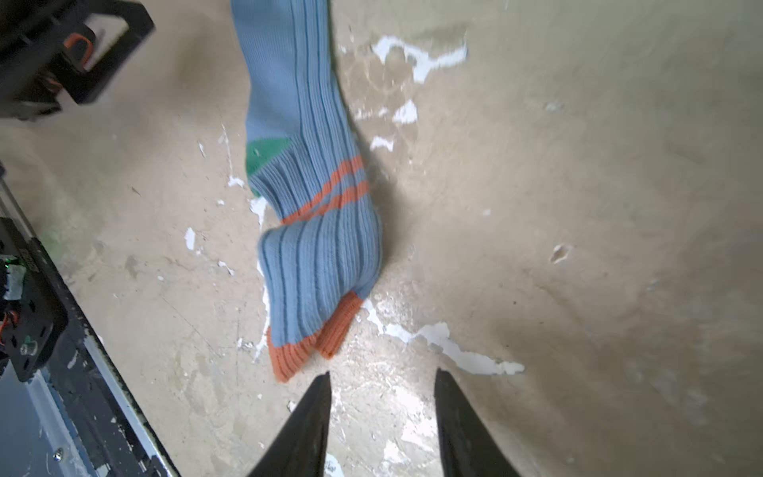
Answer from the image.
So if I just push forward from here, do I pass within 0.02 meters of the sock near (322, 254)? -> No.
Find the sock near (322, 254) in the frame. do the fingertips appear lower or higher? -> Lower.
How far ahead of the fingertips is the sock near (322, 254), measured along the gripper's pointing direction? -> 5.4 centimeters.
